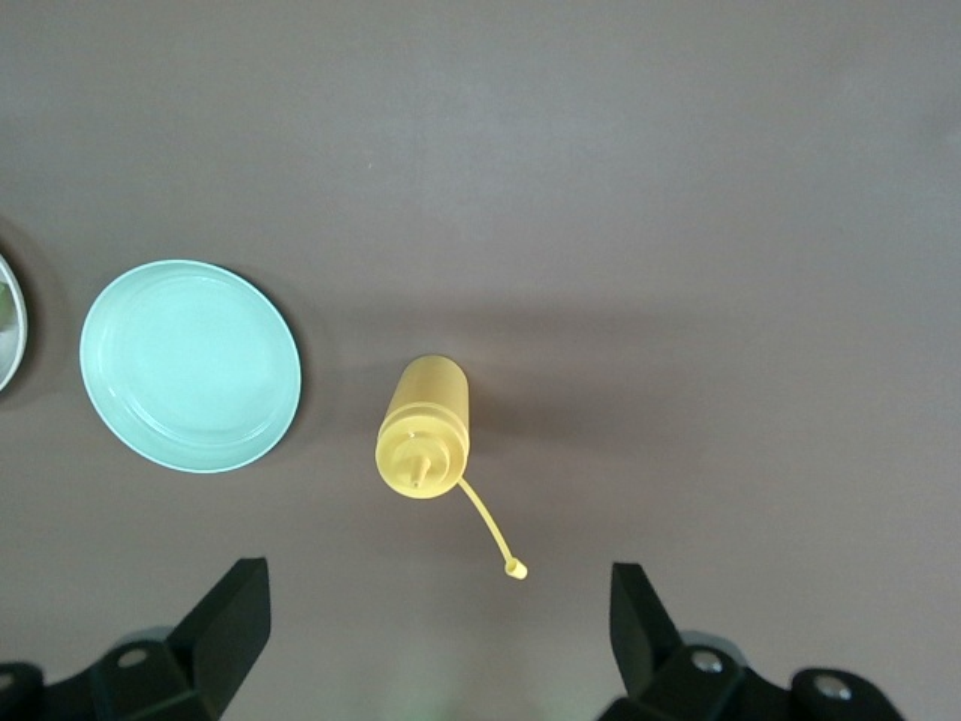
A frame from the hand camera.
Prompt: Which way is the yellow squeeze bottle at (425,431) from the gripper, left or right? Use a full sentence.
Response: For alignment with the yellow squeeze bottle at (425,431), the direction of travel is left.

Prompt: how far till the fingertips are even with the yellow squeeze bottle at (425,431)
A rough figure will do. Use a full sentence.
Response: The approach depth from the fingertips to the yellow squeeze bottle at (425,431) is about 9 in.

